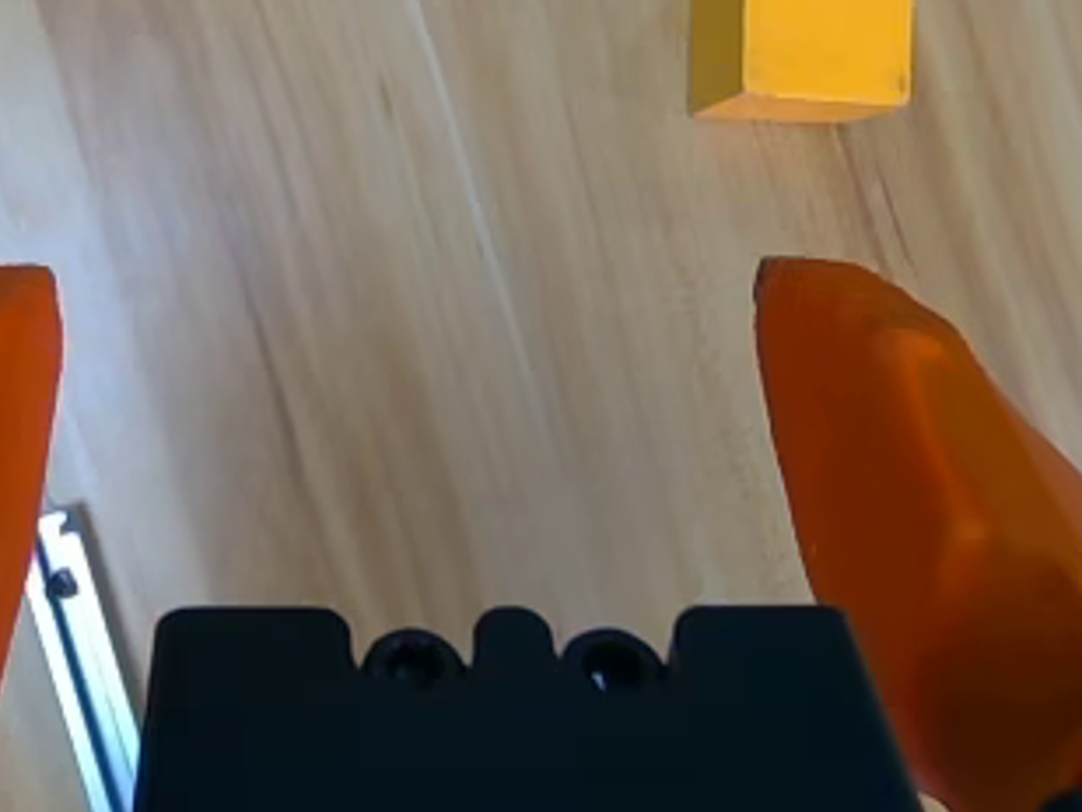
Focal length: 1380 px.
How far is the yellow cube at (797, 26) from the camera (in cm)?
31.8
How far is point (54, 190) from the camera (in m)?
0.336
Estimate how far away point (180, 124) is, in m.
0.339
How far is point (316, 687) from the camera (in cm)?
7.8
